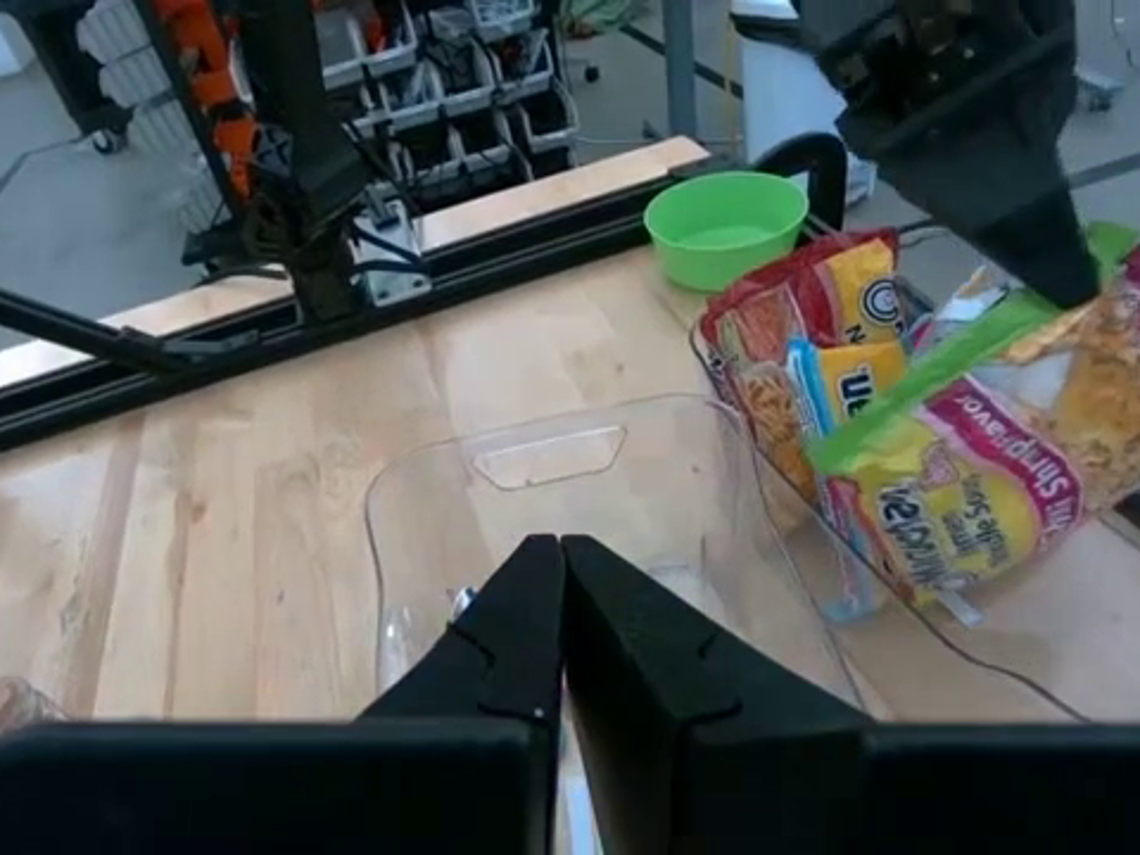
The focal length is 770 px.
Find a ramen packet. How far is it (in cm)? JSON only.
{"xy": [1024, 426], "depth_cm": 27.3}
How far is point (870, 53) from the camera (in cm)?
23.6
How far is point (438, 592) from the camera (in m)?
0.430
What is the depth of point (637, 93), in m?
3.086
